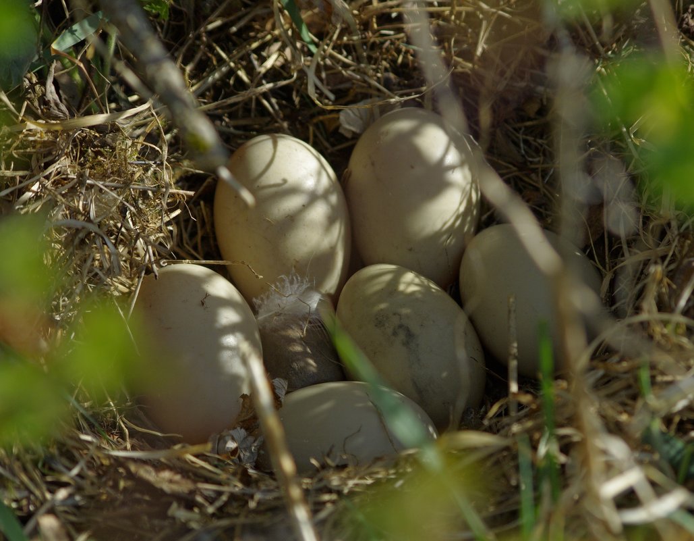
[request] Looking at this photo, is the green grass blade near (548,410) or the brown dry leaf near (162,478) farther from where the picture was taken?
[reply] The brown dry leaf.
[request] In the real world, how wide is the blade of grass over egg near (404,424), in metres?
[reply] Approx. 0.007 metres.
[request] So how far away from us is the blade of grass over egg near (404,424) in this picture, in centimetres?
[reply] Approx. 28.6 centimetres.
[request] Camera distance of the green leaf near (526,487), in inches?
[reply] Approx. 11.8 inches.
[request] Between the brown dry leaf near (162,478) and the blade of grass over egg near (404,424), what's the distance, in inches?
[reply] Approx. 4.1 inches.
